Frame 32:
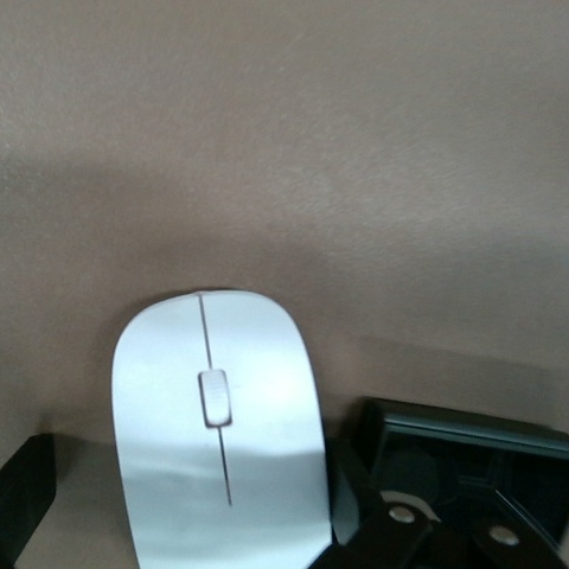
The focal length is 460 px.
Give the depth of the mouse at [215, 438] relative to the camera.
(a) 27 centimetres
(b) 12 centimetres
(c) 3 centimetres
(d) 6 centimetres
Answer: b
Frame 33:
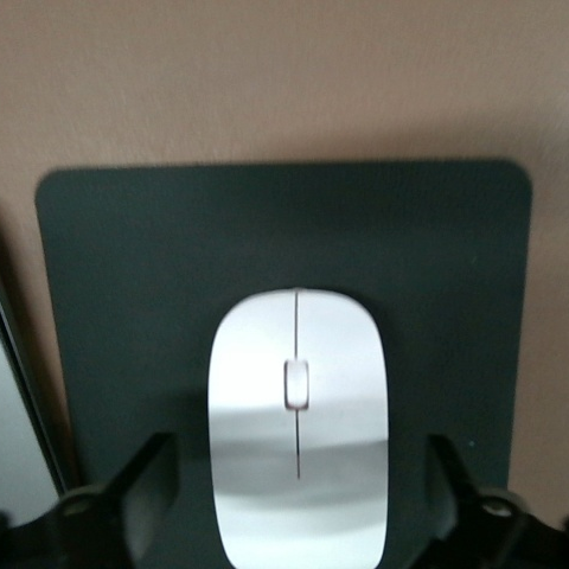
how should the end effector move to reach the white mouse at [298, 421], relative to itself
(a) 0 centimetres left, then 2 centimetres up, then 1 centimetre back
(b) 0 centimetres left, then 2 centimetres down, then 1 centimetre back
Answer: a
